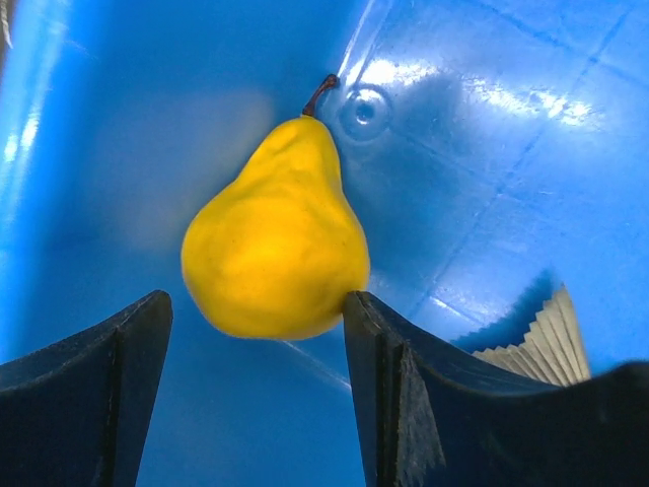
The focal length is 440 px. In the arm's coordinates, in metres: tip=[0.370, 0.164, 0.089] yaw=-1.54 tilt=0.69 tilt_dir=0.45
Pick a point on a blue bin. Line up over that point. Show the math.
Blue bin: at (23, 203)
Going straight down, the gripper lands at: (256, 298)
Offset right in the image ≈ -0.034 m
Offset up in the image ≈ 0.039 m
Image right, in the arm's axes = (cos(yaw), sin(yaw)) = (cos(-1.54), sin(-1.54)) = (0.031, -1.000)
Image up, in the arm's axes = (-sin(yaw), cos(yaw)) = (1.000, 0.031)
Move = offset right · image right + offset up · image up = -0.034 · (0.031, -1.000) + 0.039 · (1.000, 0.031) = (0.038, 0.035) m
Target = tip + move = (0.370, 0.164) + (0.038, 0.035) = (0.408, 0.199) m
Length of the move = √(0.038² + 0.035²) = 0.052 m
Lined up before the move (within 0.02 m)? 0.052 ≥ 0.02, so no
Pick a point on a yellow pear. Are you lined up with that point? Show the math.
Yellow pear: at (276, 255)
Going straight down, the gripper lands at: (256, 298)
Offset right in the image ≈ 0.009 m
Offset up in the image ≈ 0.018 m
Image right, in the arm's axes = (cos(yaw), sin(yaw)) = (cos(-1.54), sin(-1.54)) = (0.031, -1.000)
Image up, in the arm's axes = (-sin(yaw), cos(yaw)) = (1.000, 0.031)
Move = offset right · image right + offset up · image up = 0.009 · (0.031, -1.000) + 0.018 · (1.000, 0.031) = (0.018, -0.008) m
Target = tip + move = (0.370, 0.164) + (0.018, -0.008) = (0.388, 0.156) m
Length of the move = √(0.018² + (-0.008)²) = 0.01970 m
Lined up (within 0.02 m)? 0.01970 < 0.02, so yes
